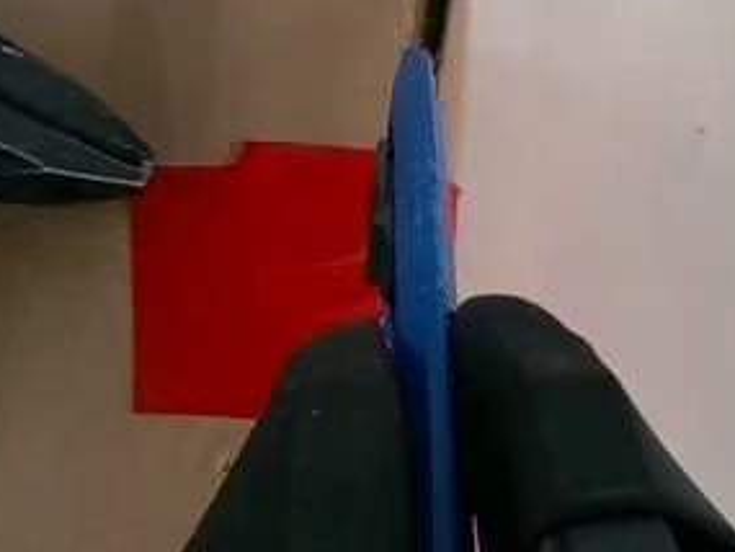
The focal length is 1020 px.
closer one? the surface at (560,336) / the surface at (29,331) The surface at (560,336)
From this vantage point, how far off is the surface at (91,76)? 6.6 in
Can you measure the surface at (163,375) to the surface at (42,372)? 0.8 in
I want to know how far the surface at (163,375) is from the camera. 5.8 in
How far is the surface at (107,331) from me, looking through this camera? 6.0 in
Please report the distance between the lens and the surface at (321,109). 6.2 in
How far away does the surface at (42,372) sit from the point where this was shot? 6.0 in
